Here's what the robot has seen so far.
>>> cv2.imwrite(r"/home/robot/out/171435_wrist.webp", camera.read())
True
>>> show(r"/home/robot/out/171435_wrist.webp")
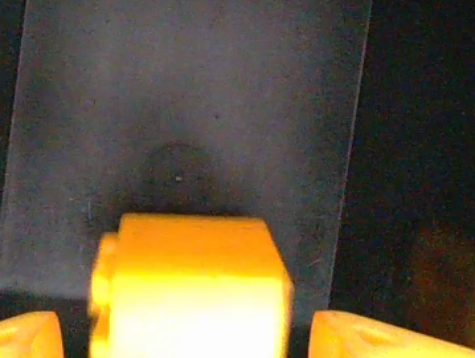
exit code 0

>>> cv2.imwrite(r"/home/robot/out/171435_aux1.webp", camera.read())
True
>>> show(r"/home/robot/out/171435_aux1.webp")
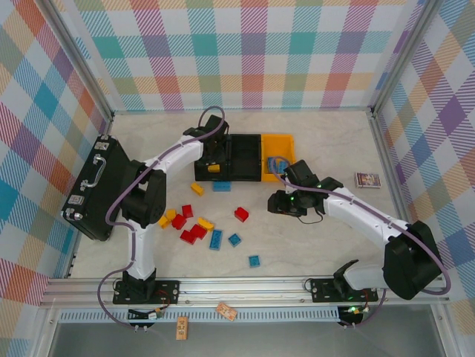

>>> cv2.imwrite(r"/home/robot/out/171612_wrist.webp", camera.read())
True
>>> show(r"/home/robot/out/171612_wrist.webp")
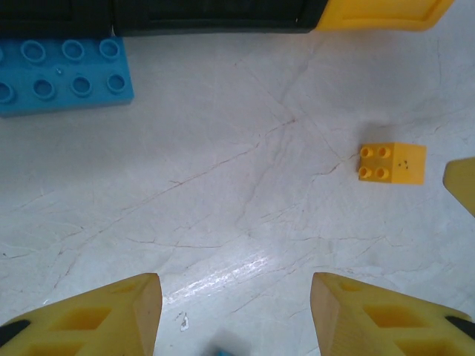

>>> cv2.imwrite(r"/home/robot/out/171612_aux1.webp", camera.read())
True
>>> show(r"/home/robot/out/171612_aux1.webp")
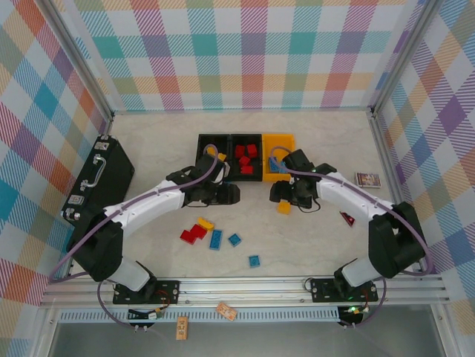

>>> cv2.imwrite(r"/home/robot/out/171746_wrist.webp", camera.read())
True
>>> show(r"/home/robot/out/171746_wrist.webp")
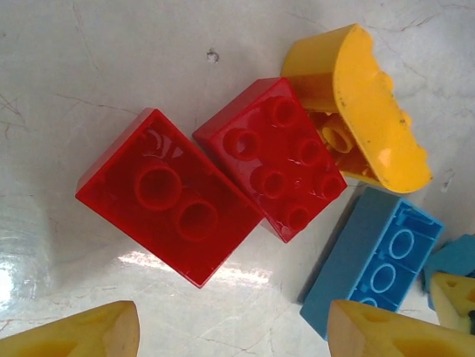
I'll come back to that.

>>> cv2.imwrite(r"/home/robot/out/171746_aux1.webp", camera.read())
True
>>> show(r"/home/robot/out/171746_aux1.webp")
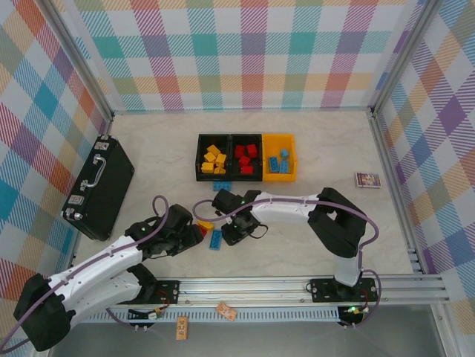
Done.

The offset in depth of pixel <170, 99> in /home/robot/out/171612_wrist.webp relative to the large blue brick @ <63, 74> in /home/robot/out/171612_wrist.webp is 4.2 cm.
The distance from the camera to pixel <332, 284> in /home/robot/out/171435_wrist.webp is 15.7 cm.
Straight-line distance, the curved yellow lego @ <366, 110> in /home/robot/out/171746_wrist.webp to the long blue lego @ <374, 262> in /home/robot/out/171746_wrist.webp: 6.6 cm.
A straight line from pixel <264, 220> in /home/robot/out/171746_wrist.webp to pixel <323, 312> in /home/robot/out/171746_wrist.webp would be 4.9 cm long.
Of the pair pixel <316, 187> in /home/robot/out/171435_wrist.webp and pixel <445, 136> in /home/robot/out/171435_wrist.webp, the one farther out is pixel <316, 187> in /home/robot/out/171435_wrist.webp.
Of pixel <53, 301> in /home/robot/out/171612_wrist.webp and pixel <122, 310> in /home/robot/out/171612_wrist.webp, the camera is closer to pixel <122, 310> in /home/robot/out/171612_wrist.webp.
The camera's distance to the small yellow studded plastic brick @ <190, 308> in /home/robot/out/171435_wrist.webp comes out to 10.2 cm.
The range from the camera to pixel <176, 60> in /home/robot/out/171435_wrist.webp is 14.4 cm.
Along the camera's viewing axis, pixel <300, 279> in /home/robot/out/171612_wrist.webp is 22.8 cm out.
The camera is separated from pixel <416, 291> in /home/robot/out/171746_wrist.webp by 18.6 cm.
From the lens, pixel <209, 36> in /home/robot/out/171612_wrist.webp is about 18.6 cm away.
